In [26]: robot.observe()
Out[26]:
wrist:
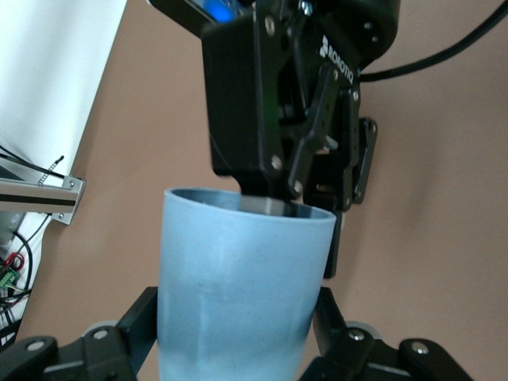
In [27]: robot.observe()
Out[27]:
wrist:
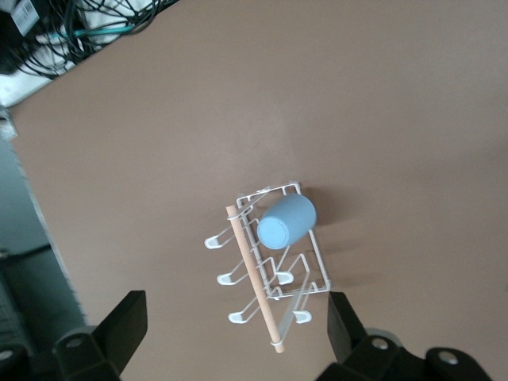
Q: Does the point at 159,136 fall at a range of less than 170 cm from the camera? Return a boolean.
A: true
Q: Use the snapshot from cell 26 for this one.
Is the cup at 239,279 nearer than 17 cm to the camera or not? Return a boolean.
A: true
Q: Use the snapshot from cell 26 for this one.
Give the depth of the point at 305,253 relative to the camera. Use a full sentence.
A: The depth of the point at 305,253 is 11.4 cm.
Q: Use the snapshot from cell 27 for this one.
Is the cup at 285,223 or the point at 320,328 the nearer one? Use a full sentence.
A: Looking at the cup at 285,223 and the point at 320,328, the camera sits closer to the cup at 285,223.
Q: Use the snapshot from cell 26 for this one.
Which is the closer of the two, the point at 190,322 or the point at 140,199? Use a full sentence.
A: Of the point at 190,322 and the point at 140,199, the one in front from the camera's view is the point at 190,322.
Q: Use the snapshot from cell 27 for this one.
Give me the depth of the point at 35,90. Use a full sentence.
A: Along the camera's viewing axis, the point at 35,90 is 77.8 cm out.
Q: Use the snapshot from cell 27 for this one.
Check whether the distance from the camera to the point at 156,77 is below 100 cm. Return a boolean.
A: true
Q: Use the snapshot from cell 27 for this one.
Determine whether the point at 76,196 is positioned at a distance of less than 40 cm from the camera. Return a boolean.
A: false
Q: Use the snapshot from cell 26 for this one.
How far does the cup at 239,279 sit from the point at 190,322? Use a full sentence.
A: The vector from the point at 190,322 to the cup at 239,279 has a length of 2.7 cm.
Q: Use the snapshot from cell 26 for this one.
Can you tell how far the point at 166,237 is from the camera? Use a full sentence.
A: The point at 166,237 is at a depth of 12.0 cm.
